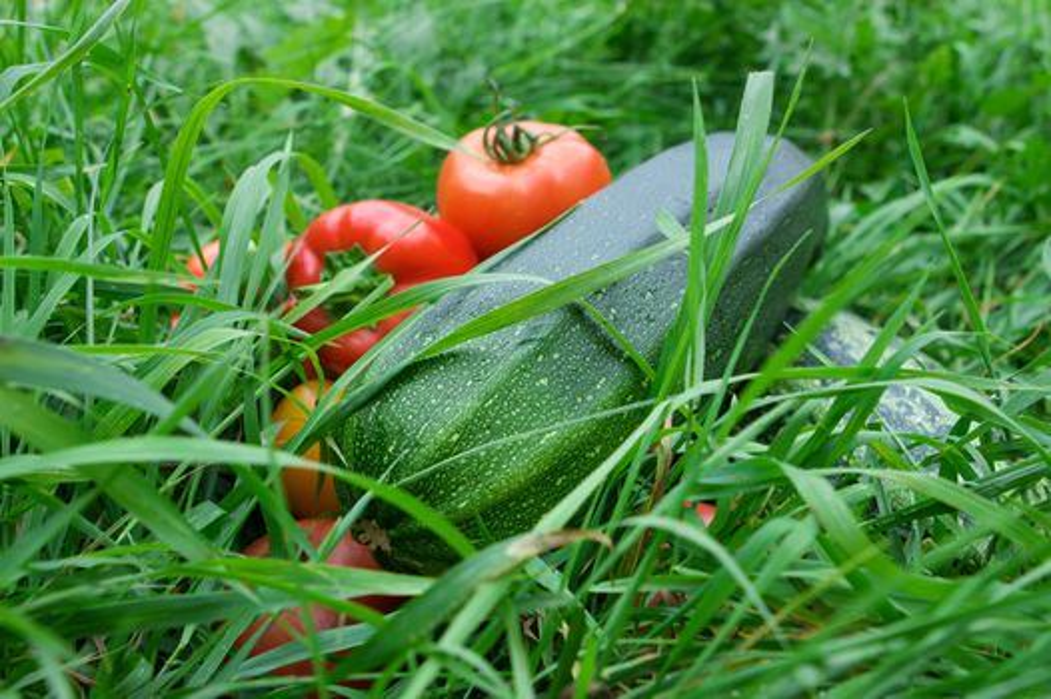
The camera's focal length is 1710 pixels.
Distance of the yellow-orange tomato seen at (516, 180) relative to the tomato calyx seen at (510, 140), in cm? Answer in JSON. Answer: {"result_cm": 3}
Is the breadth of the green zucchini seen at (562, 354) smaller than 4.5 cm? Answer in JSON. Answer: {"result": false}
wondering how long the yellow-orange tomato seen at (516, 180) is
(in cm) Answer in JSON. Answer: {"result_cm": 8}
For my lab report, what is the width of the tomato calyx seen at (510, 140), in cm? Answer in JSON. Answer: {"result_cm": 3}
